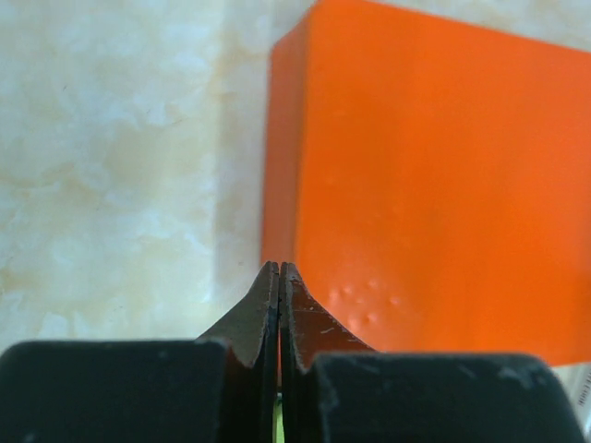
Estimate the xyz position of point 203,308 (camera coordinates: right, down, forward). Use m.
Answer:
(-0.056, 0.053, 0.242)

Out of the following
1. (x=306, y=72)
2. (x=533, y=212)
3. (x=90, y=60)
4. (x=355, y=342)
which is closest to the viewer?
(x=355, y=342)

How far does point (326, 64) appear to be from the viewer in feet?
0.607

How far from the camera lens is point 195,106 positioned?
0.229 meters

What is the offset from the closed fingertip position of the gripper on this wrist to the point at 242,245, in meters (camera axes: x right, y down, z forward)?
(-0.027, -0.004, 0.099)

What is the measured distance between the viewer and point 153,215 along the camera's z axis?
0.225 meters

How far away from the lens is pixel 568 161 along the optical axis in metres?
0.250

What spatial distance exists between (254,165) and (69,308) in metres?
0.132

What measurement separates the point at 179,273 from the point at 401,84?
160 mm

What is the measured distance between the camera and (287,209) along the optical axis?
0.671 ft

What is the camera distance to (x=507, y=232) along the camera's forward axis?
238mm

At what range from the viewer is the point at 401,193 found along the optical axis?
207 millimetres

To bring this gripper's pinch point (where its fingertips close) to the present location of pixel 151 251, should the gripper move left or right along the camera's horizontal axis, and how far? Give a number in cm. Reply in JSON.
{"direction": "left", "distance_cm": 7.7}

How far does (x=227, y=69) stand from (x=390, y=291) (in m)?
0.157

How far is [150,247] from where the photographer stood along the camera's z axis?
0.226 metres

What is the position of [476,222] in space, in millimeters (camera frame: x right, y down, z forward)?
(102, 1, 229)

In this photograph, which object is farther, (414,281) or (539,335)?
(539,335)

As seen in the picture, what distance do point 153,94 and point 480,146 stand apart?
184 millimetres

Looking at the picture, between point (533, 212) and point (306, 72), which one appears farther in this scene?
point (533, 212)

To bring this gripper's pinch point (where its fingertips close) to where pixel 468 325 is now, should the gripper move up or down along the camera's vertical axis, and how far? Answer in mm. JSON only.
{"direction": "down", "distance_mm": 41}

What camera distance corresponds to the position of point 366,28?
0.190 m

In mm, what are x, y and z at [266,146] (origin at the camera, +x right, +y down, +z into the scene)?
(-18, -47, 248)

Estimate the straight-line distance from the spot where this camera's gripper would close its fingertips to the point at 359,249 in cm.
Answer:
6.5

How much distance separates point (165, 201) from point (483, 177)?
0.592ft

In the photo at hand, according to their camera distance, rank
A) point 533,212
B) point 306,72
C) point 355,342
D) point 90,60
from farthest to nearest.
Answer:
point 533,212 > point 90,60 > point 306,72 > point 355,342

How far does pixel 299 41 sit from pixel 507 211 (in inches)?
6.01

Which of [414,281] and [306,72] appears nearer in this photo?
[306,72]
